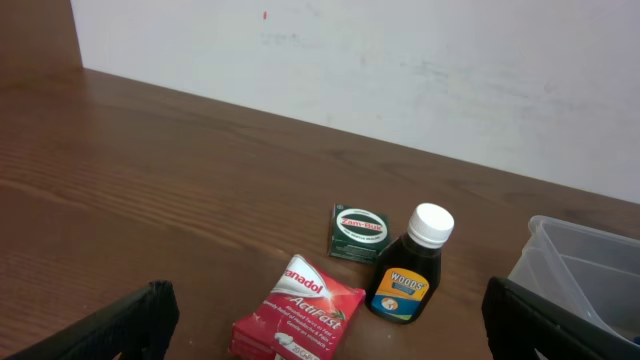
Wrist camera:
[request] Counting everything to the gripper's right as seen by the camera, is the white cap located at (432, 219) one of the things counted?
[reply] Yes.
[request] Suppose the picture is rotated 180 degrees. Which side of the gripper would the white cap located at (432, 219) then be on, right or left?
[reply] Left.
